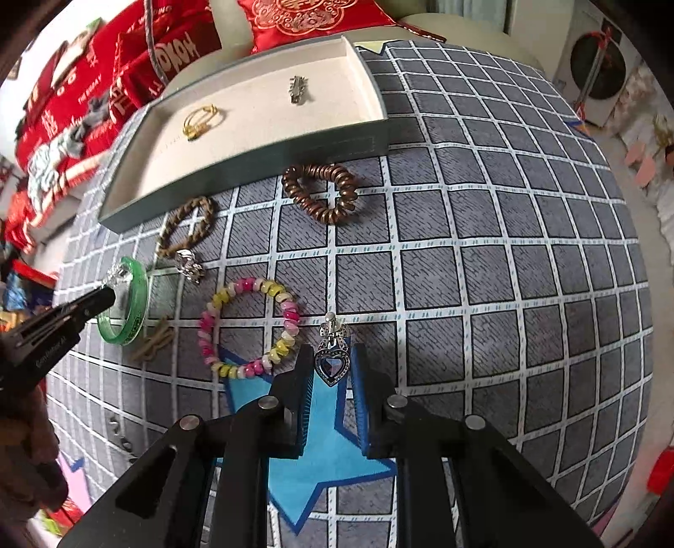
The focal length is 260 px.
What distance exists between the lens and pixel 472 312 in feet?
0.461

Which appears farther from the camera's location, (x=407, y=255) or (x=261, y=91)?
(x=261, y=91)

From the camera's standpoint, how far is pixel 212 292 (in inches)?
6.91

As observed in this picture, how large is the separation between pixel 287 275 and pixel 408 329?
8.4 cm

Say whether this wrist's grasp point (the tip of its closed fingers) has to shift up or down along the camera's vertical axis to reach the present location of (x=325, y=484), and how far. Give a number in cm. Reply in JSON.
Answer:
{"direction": "down", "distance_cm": 8.7}

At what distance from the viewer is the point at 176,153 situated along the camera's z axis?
23.0cm

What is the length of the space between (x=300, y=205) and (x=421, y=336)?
11.4 centimetres

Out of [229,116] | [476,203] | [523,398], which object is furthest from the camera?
[229,116]

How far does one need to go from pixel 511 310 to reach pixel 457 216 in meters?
0.072

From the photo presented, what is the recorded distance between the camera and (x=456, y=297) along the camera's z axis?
0.475ft

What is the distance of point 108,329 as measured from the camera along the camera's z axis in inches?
6.66

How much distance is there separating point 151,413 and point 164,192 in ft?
0.615

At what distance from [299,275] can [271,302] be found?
0.083 ft

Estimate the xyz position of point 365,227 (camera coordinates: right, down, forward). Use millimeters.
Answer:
(23, -40, 167)

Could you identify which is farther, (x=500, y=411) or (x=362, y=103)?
(x=362, y=103)

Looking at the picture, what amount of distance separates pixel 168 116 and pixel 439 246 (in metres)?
0.393

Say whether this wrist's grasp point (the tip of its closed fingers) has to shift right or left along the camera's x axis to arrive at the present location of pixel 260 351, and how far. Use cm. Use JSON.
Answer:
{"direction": "left", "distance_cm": 4.5}

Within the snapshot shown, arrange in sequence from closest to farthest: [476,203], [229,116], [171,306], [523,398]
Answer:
[523,398]
[476,203]
[171,306]
[229,116]

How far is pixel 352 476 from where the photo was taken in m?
0.128

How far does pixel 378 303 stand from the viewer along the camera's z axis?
0.502ft

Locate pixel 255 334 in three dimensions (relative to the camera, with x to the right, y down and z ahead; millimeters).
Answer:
(-48, 31, 162)

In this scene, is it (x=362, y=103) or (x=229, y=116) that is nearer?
(x=362, y=103)

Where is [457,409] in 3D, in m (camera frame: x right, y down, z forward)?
(0.075, 0.072, 0.128)

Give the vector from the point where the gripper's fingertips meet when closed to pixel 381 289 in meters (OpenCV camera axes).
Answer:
(0.030, -0.035, 0.026)

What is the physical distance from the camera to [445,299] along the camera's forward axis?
146 millimetres

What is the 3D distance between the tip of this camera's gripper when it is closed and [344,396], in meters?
0.031

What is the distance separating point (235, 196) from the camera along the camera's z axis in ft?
0.639
